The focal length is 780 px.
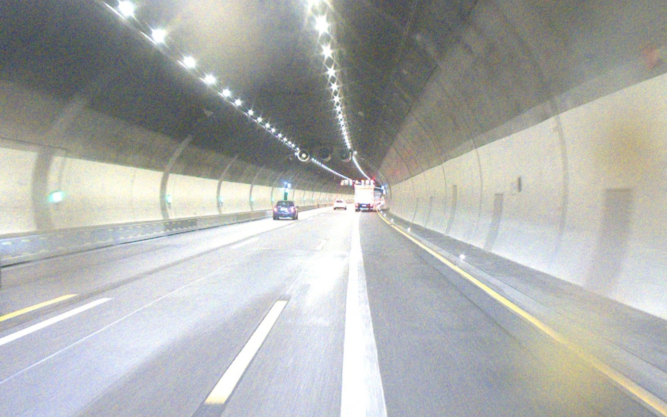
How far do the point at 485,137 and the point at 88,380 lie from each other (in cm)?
1787

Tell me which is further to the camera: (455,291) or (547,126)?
(547,126)

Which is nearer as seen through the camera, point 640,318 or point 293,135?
point 640,318

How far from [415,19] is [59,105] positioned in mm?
15970

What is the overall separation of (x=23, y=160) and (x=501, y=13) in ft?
70.2

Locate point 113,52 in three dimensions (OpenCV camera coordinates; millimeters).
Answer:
(-8353, -5676, 29928)

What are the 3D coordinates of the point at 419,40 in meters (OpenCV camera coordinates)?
(2.48, -4.63, 22.28)

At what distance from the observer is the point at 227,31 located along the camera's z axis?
107ft

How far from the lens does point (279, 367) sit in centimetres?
713

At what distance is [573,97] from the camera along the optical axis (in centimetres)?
1360

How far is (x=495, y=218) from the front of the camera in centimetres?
2205

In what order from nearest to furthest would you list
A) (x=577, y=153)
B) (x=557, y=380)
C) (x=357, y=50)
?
(x=557, y=380) < (x=577, y=153) < (x=357, y=50)

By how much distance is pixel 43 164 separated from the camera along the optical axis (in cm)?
3183

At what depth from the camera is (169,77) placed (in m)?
37.0

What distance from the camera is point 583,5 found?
11304 mm

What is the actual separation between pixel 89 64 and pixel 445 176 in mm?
15557

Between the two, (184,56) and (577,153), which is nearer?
(577,153)

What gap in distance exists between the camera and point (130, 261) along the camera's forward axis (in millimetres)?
18615

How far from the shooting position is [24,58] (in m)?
25.2

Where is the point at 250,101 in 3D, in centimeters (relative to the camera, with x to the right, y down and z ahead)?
(-558, -688, 5249)

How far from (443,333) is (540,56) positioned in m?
7.30

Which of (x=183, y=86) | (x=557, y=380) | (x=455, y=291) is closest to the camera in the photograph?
(x=557, y=380)

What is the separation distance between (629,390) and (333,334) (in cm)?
358
